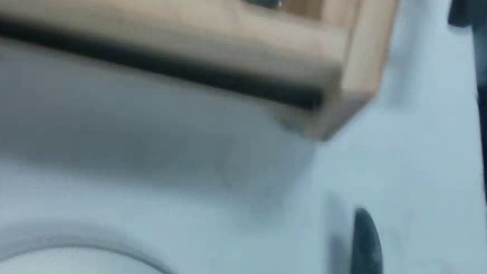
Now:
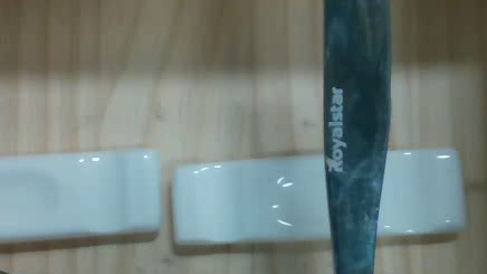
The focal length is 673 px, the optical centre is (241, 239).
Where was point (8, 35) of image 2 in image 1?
out of view
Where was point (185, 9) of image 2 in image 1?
out of view
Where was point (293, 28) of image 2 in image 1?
out of view
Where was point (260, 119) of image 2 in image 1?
out of view
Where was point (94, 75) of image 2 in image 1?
out of view
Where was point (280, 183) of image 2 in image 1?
out of view
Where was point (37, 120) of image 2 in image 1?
out of view
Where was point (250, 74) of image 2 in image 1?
out of view
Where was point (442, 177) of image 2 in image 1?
out of view
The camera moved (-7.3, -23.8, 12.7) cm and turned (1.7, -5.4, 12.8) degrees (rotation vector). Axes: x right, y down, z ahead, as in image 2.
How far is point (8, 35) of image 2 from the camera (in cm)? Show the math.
Same point in image 1: out of view, so can't triangulate
Estimated depth ~ 29.0 cm
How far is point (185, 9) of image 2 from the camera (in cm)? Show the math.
Same point in image 1: out of view, so can't triangulate
Estimated depth ~ 28.9 cm
